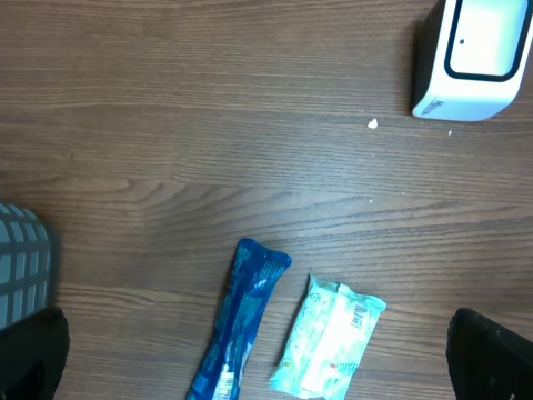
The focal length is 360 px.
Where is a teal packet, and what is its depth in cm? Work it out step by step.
Location: (338, 316)
Edge pixels: (292, 330), (361, 356)
Size in the image = √((361 - 292)² + (356 - 330)²) = 74 px
Actual size ≈ 7.5 cm
Distance = focal length · actual size / size in the image = 360 · 7.5 / 74 = 36.5 cm
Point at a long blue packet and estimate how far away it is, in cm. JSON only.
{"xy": [259, 267], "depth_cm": 37.7}
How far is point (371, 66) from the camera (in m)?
0.420
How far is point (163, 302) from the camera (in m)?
0.408
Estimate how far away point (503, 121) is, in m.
0.413
